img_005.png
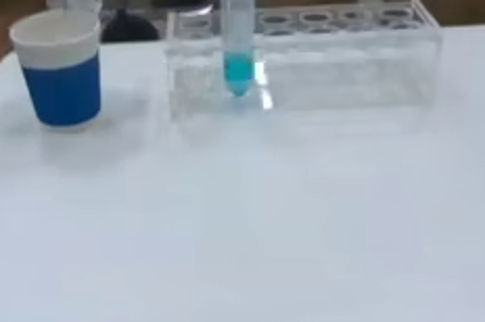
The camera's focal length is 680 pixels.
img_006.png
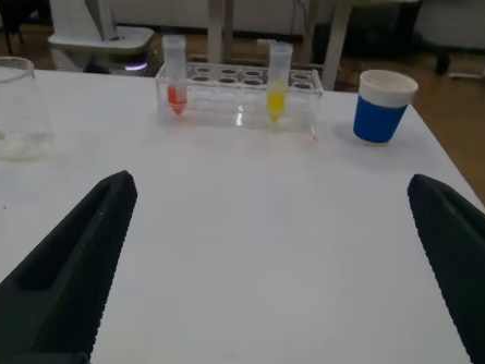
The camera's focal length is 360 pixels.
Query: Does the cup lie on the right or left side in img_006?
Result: right
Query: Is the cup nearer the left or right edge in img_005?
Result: left
